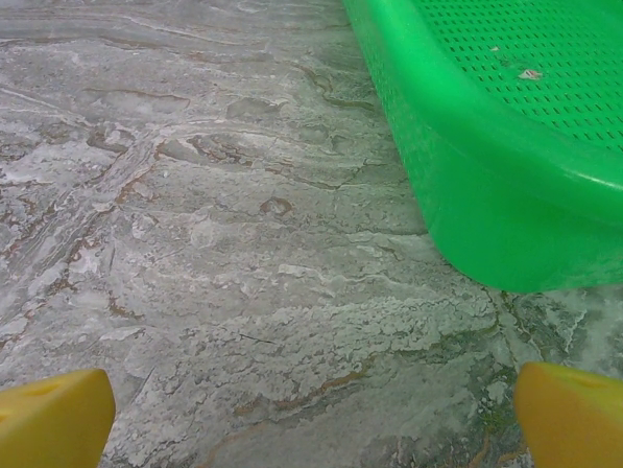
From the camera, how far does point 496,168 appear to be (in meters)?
0.089

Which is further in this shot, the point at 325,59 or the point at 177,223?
the point at 325,59

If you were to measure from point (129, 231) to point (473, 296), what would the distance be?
15.4 cm

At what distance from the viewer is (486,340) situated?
0.158 meters

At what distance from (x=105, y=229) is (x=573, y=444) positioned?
185 millimetres

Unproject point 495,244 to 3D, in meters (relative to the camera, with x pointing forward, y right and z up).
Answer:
(0.134, 0.060, -0.004)

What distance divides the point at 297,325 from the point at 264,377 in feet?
0.078

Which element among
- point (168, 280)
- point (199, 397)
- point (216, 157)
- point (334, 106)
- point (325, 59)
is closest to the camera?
point (199, 397)

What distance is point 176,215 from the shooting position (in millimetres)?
191

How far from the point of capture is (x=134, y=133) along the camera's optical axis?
0.741 ft

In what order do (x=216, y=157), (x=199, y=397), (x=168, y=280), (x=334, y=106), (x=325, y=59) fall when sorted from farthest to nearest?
(x=325, y=59) > (x=334, y=106) > (x=216, y=157) > (x=168, y=280) > (x=199, y=397)

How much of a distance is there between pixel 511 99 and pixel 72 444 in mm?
261

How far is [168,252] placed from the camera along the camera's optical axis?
179 mm

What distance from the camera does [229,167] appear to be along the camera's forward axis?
0.211 metres

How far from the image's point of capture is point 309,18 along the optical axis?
31.0 cm

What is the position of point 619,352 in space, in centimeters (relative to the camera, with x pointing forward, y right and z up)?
(15.6, 11.9, -4.6)

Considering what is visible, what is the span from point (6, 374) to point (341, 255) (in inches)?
5.32

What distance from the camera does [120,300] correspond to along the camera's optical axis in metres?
0.165

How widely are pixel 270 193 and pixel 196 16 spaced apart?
0.194 metres

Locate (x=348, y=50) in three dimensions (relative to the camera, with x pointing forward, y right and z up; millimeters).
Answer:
(282, 25, 128)

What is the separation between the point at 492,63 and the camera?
0.264 m

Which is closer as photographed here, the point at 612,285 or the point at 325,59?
the point at 612,285

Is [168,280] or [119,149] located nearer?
[168,280]
